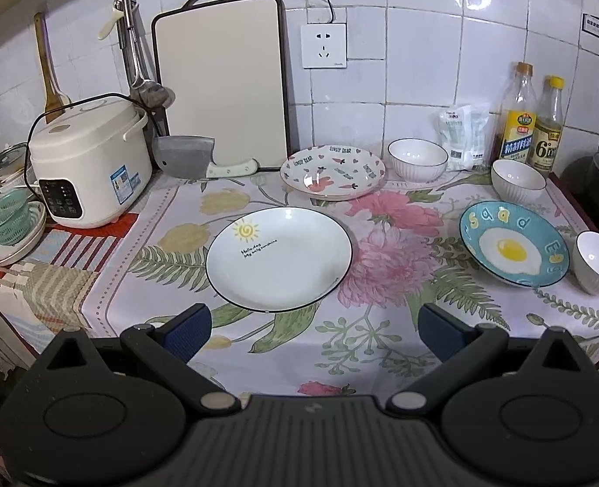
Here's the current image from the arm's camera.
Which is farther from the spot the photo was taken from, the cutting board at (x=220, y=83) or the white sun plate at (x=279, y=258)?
cutting board
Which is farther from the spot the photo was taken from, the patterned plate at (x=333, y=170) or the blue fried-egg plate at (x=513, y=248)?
patterned plate
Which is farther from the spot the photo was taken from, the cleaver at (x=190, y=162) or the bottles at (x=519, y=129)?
cleaver
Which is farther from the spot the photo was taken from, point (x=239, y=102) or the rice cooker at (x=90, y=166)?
point (x=239, y=102)
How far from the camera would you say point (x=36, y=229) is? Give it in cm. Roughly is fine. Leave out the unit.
54
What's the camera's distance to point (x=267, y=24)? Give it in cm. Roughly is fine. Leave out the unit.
50
